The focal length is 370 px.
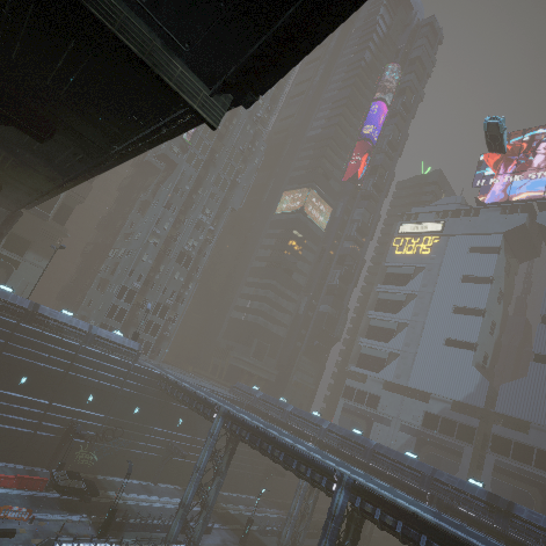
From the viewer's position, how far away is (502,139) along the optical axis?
3451 cm

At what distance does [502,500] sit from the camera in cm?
2953

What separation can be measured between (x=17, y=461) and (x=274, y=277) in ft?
165

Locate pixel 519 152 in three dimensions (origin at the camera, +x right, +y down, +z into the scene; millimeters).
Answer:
(46240, -22537, 71211)

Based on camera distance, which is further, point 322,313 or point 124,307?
point 322,313

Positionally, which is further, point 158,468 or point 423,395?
point 423,395

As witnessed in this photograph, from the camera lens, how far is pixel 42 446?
115ft

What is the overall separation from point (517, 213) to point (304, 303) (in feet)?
137

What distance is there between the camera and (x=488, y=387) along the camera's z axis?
185 feet

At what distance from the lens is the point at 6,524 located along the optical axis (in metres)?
24.7

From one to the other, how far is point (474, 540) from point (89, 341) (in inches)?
1400

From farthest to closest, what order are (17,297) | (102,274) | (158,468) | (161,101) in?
(102,274), (158,468), (17,297), (161,101)

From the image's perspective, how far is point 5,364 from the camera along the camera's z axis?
3291 centimetres

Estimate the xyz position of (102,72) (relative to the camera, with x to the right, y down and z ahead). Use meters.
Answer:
(-3.94, -4.61, 8.58)

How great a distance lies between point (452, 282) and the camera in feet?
223

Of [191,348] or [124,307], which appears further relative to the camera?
[191,348]

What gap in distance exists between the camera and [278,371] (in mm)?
74574

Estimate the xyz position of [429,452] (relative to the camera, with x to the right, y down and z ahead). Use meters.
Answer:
(24.11, 27.82, 57.18)

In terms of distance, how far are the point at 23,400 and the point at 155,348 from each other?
25.6 metres

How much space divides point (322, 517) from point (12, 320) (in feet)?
171

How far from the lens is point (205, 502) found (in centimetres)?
3196

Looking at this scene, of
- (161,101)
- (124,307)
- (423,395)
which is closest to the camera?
(161,101)

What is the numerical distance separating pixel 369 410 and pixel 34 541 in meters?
54.4
